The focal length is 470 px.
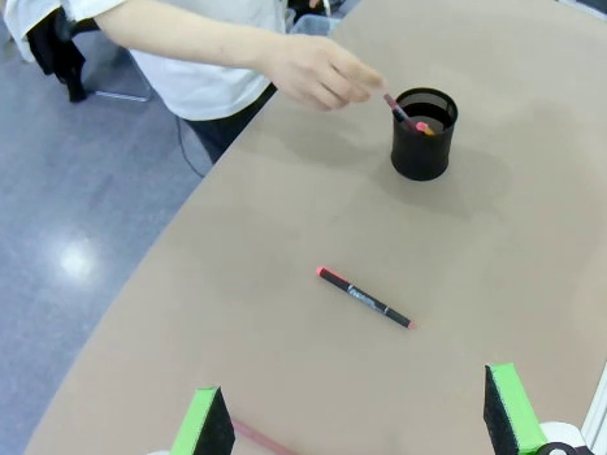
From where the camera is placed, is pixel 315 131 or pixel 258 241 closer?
pixel 258 241

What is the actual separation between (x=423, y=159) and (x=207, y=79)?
0.452 m

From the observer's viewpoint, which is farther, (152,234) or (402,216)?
(152,234)

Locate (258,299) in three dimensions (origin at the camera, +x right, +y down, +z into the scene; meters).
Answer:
(-0.058, 0.090, 0.589)

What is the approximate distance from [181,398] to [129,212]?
1467 mm

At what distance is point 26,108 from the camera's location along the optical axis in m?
2.344

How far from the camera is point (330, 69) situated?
1.729ft

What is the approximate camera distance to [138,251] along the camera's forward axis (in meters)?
1.772

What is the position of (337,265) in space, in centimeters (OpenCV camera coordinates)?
(4.3, 4.8, 59.5)

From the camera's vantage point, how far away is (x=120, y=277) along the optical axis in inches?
68.07

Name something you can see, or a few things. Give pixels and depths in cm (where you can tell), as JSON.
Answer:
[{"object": "black mesh pen holder", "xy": [424, 139]}, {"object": "reddish-brown pencil", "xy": [280, 449], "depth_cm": 49.4}, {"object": "dark pen", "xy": [395, 105], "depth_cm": 57.2}]

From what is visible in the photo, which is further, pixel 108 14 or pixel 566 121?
pixel 566 121

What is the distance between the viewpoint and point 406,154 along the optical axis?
0.601 m

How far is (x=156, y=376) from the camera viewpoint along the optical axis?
0.558 metres

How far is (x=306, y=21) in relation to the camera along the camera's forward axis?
199.5 cm

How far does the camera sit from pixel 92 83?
2.298m

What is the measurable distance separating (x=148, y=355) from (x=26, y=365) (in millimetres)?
1428

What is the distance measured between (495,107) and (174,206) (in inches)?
56.06
